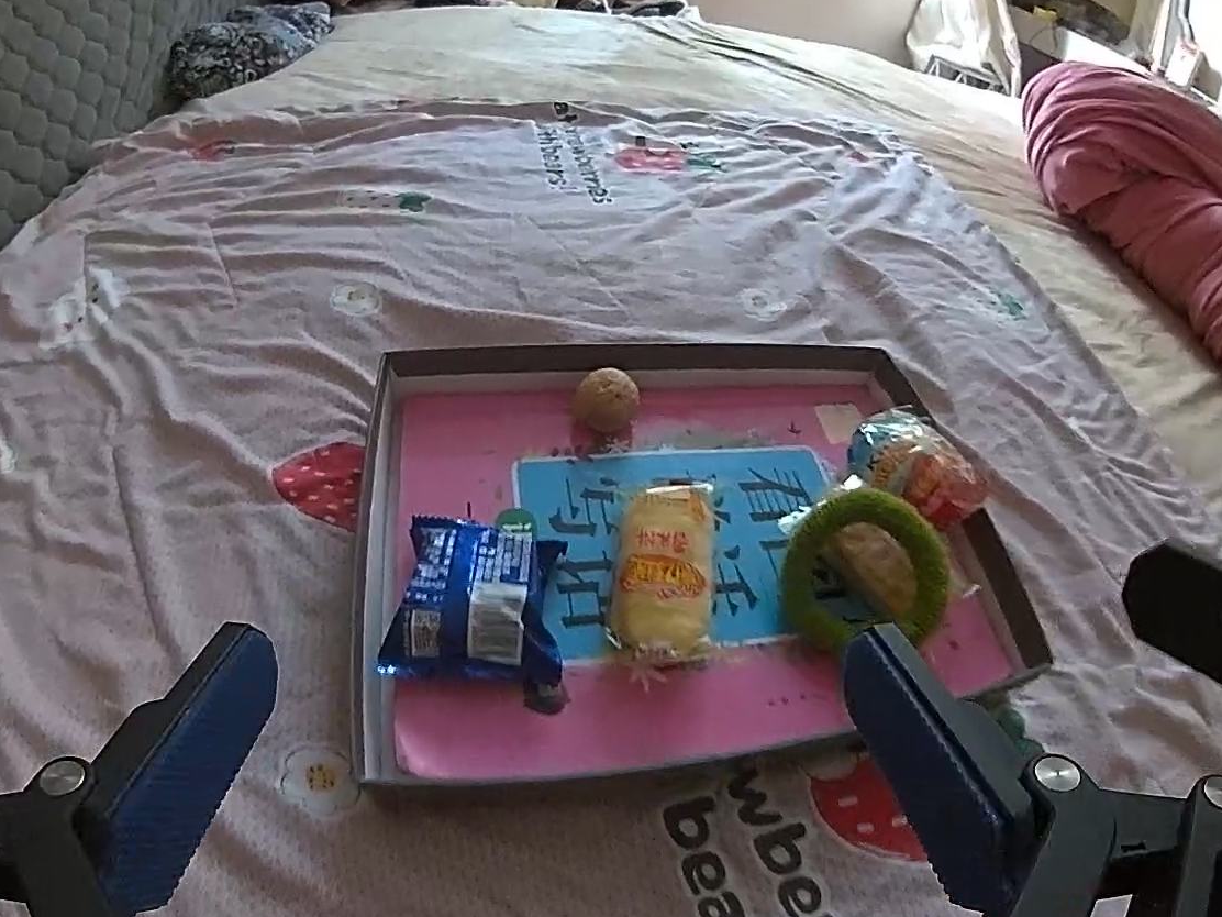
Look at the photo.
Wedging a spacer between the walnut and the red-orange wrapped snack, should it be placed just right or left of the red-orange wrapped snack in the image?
Left.
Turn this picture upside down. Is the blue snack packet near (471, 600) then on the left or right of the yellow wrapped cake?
Right.
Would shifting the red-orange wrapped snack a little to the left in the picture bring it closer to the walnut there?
Yes.
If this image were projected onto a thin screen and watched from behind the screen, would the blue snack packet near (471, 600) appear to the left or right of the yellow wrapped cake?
Right.
